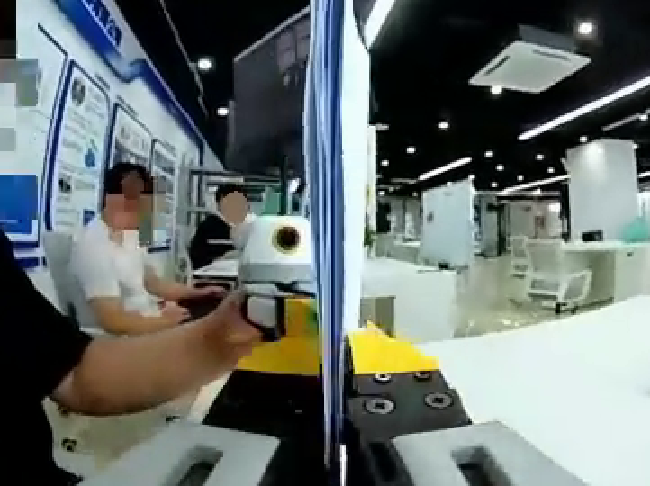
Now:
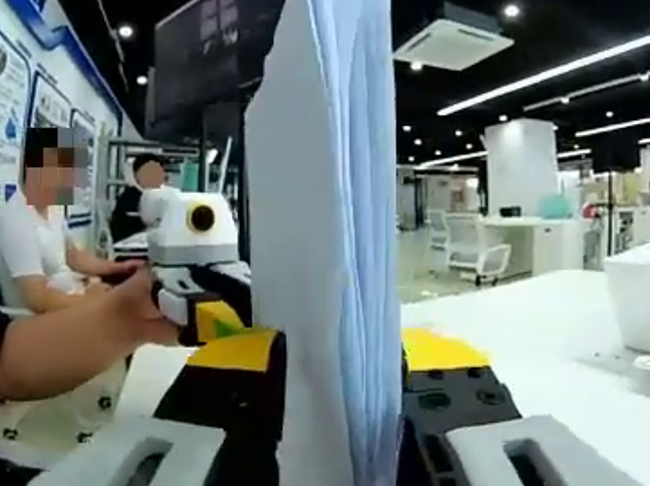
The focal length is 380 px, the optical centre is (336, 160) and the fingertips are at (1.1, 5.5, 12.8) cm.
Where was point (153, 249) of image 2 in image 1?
[240, 267]
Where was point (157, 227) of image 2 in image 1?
[244, 245]
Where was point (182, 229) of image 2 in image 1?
[268, 247]
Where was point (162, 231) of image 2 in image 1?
[249, 248]
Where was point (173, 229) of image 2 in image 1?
[260, 247]
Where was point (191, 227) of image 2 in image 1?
[277, 246]
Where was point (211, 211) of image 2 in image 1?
[296, 232]
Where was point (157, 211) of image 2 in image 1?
[245, 231]
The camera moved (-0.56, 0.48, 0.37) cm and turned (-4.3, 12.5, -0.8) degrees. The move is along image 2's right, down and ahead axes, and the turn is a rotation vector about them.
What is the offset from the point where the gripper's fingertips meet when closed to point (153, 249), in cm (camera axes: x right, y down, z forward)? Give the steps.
Match in image 1: (240, 267)
Lens distortion: too large to triangulate
Depth ≈ 30.4 cm
Right of the camera ≈ -16.3 cm
Down from the camera ≈ 7.9 cm
From the fingertips = (right, down, depth) - fingertips = (-16.3, 7.9, 30.4) - (1.1, 5.5, 12.8) = (-17.4, 2.4, 17.6) cm
Would the fingertips close on that exact spot? no
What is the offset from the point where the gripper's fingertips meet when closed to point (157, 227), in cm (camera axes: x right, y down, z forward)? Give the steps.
Match in image 1: (244, 245)
Lens distortion: too large to triangulate
Depth ≈ 31.0 cm
Right of the camera ≈ -16.0 cm
Down from the camera ≈ 6.0 cm
From the fingertips = (right, down, depth) - fingertips = (-16.0, 6.0, 31.0) - (1.1, 5.5, 12.8) = (-17.1, 0.5, 18.2) cm
Would the fingertips close on that exact spot? no
